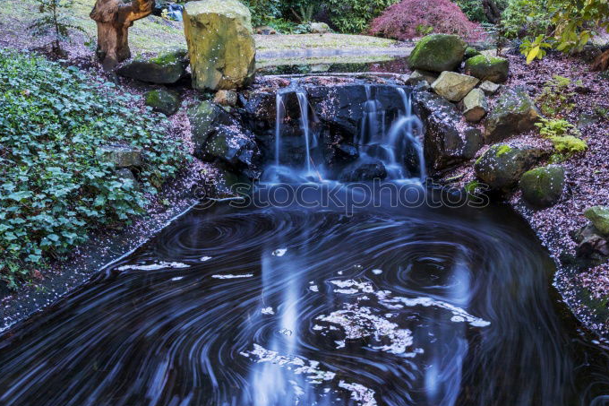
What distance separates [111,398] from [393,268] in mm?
3136

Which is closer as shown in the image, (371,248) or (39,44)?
(371,248)

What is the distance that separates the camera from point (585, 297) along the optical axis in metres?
5.24

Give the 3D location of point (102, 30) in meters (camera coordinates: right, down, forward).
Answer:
(-3.32, -2.86, 9.59)

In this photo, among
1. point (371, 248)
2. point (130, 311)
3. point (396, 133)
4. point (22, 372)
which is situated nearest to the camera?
point (22, 372)

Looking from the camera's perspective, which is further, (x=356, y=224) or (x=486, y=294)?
(x=356, y=224)

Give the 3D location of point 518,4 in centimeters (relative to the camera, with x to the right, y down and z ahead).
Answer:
(381, -353, 988)

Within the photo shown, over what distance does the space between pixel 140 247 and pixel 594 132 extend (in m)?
6.42

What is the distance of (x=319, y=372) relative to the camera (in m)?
4.42

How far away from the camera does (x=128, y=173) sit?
7164 millimetres

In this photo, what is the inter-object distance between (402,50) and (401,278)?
9018 mm

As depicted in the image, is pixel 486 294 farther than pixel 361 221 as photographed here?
No

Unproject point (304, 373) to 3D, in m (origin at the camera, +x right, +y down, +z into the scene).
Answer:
(0.00, 1.31, 4.42)

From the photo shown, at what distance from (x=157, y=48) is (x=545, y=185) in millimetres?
8736

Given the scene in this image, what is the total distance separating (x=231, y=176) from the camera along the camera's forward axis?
8.86m

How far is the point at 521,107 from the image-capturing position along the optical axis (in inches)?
337

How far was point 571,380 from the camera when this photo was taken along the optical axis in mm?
4206

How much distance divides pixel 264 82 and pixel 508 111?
4.13 metres

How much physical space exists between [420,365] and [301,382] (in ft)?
3.14

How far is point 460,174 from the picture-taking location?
8.75 m

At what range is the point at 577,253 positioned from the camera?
229 inches

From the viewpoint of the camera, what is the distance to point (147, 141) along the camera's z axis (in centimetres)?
793

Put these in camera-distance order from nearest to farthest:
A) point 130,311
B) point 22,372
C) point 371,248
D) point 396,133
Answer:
point 22,372, point 130,311, point 371,248, point 396,133
